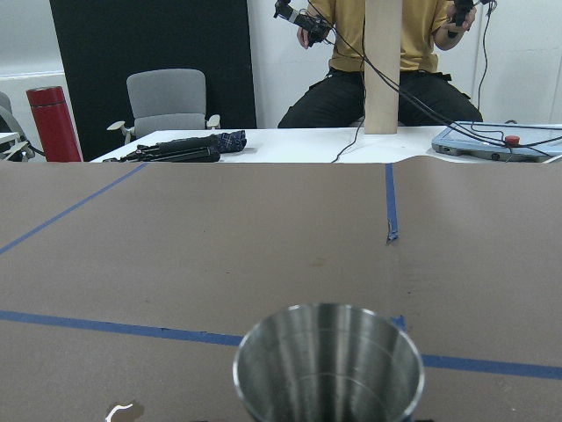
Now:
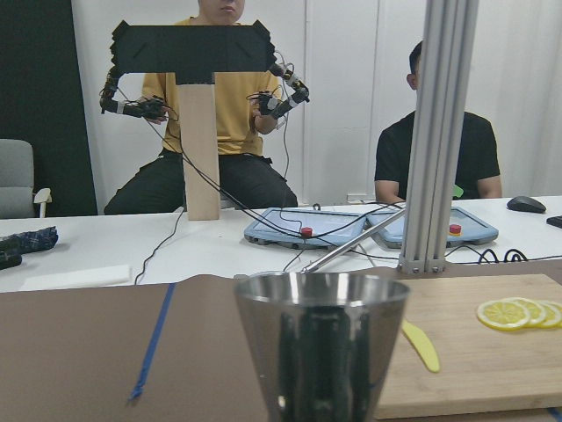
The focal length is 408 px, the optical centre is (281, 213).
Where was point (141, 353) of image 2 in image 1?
[382, 210]
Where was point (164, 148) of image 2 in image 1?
[332, 67]
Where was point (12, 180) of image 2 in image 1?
[188, 107]
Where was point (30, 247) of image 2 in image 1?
[225, 147]
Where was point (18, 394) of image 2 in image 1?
[275, 228]
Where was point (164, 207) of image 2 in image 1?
[336, 123]
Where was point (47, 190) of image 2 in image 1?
[217, 116]
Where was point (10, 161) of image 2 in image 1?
[187, 89]
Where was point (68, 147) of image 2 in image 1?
[234, 76]
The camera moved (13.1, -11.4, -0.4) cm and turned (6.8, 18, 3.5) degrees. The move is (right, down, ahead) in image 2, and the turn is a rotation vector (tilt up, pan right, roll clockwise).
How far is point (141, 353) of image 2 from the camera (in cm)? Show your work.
Match in image 1: (382, 210)
Lens distortion: small
Corrected for the turn = (382, 210) rotated by (-6.8, -18, -3.5) degrees = (253, 256)
Parallax in x = 253 - 141 = 112 px
Pixels from centre = 253 - 281 = -28 px
Depth = (focal length * move right - pixels from centre * move ahead) / parallax = (408 * 13.1 - (-28) * (-0.4)) / 112 = (5344.8 - 11.2) / 112 = 5333.6 / 112 = 47.6 cm
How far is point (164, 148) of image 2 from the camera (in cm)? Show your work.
Match in image 1: (332, 67)
Lens distortion: small
Corrected for the turn = (332, 67) rotated by (-6.8, -18, -3.5) degrees = (196, 120)
Parallax in x = 196 - 164 = 32 px
Pixels from centre = 196 - 281 = -85 px
Depth = (focal length * move right - pixels from centre * move ahead) / parallax = (408 * 13.1 - (-85) * (-0.4)) / 32 = (5344.8 - 34) / 32 = 5310.8 / 32 = 166.0 cm
